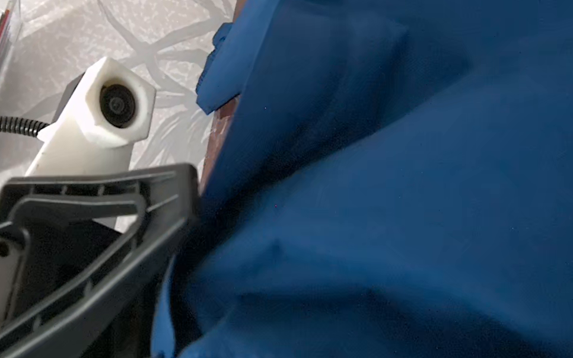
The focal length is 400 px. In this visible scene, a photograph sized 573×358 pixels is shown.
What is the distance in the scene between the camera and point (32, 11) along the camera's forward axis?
53.9 centimetres

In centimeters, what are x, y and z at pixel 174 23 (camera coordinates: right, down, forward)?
(-19.5, -25.6, 66.7)

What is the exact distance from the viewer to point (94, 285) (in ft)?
0.302

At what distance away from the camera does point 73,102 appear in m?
0.154

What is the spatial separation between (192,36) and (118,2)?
0.140 meters

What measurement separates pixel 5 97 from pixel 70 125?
1.649ft

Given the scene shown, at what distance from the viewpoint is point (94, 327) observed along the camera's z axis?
0.092 m

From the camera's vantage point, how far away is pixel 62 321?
3.48 inches

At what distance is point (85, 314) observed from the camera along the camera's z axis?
89 millimetres

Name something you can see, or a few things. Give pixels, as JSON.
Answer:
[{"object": "blue cloth", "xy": [471, 159]}]

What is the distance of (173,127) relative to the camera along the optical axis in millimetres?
655

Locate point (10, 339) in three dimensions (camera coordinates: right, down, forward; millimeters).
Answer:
(-71, 40, 92)

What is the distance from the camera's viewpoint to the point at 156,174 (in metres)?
0.095
